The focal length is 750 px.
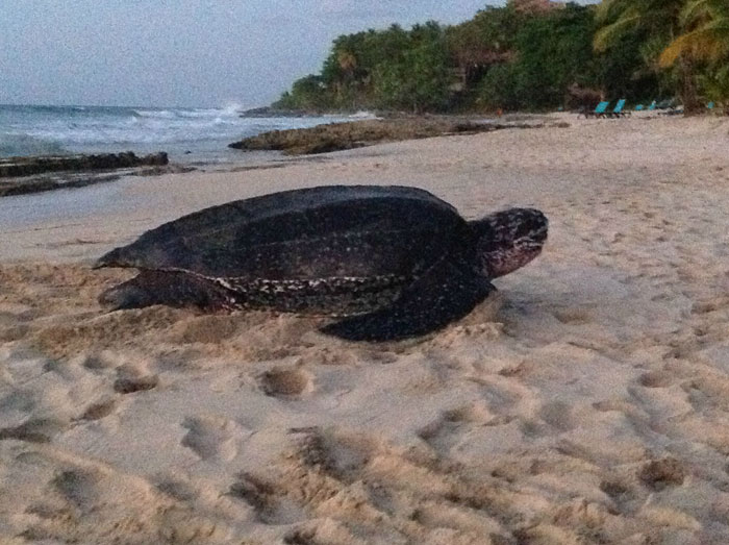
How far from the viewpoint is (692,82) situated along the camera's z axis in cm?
2284

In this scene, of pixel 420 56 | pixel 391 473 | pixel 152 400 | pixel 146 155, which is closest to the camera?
pixel 391 473

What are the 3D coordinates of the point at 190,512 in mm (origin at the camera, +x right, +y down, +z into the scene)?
(-365, 501, 1566)

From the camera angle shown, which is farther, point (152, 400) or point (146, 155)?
point (146, 155)

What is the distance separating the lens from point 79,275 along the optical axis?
372 cm

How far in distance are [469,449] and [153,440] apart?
80cm

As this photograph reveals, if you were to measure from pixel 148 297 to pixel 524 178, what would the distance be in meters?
6.33

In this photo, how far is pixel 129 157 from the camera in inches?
481

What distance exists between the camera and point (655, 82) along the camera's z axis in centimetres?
4034

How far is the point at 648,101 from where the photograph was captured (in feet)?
132

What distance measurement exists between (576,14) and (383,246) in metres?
49.1

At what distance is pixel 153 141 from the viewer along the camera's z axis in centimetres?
2164

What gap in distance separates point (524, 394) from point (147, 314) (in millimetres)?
1514

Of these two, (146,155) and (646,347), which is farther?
(146,155)

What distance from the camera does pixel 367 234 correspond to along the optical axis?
273 cm

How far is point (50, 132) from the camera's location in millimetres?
24281

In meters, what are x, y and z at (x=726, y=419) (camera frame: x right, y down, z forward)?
(0.97, 0.40, 2.02)

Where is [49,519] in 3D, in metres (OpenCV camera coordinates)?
(-0.64, 0.50, 1.53)

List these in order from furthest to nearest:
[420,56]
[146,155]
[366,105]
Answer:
1. [366,105]
2. [420,56]
3. [146,155]

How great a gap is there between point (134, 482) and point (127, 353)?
945mm

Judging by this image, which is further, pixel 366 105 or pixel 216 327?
pixel 366 105

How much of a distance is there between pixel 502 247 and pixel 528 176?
6.00m

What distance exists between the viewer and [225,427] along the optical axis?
2004mm
